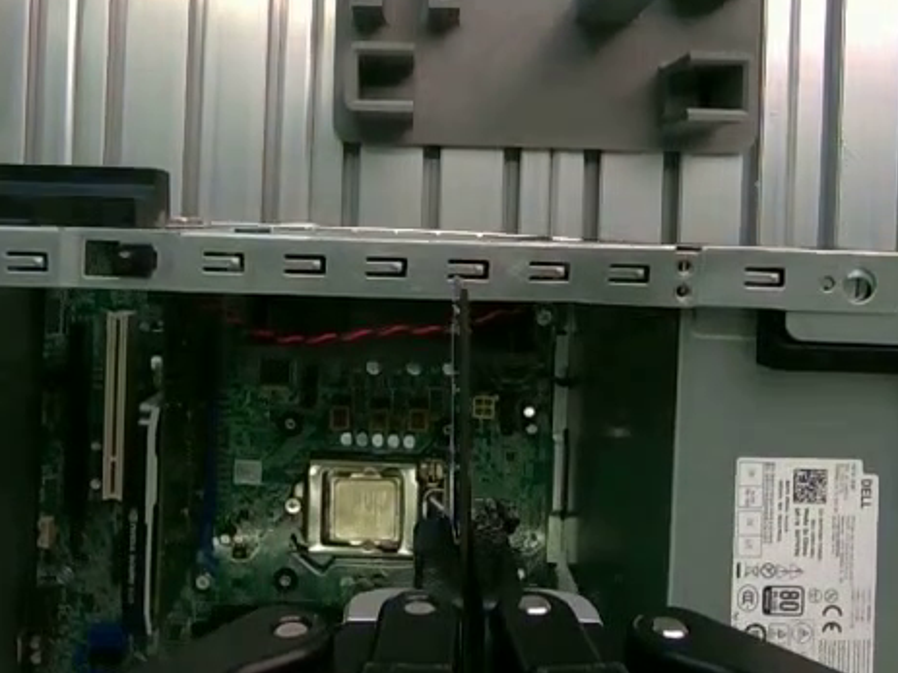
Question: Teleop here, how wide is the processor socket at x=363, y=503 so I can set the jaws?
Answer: 52 millimeters

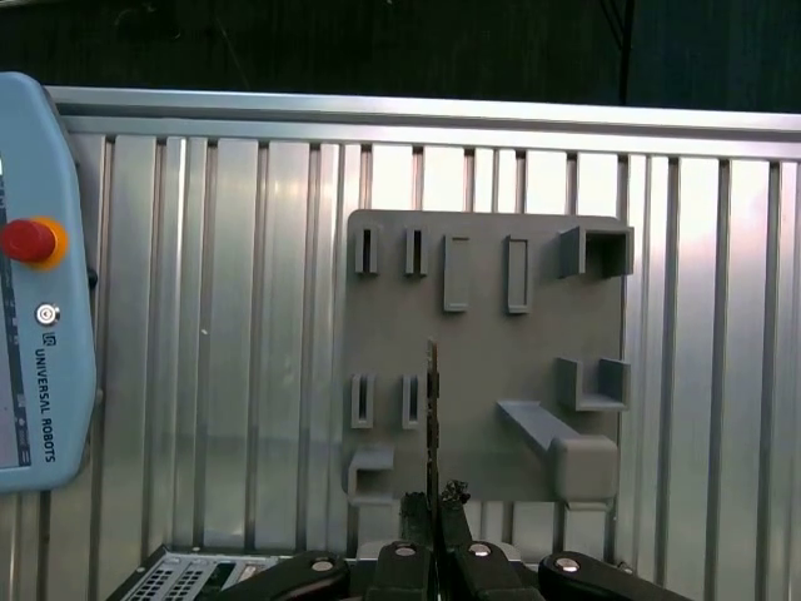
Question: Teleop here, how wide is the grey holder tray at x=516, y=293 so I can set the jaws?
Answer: 200 millimeters

